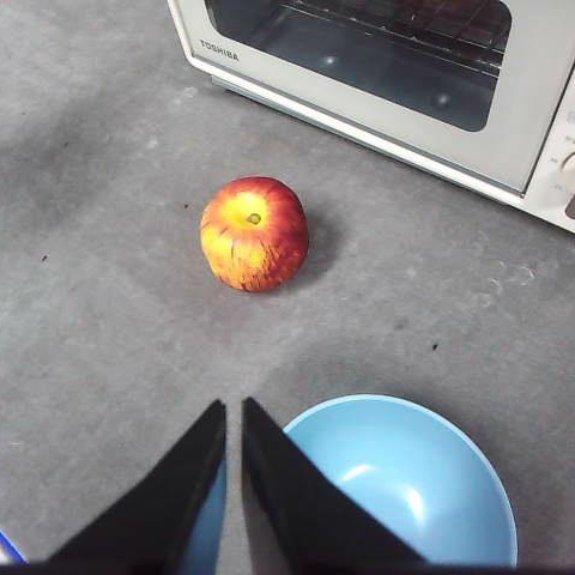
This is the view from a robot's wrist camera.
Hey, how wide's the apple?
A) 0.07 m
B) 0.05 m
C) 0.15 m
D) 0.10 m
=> A) 0.07 m
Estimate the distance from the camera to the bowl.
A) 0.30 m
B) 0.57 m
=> A) 0.30 m
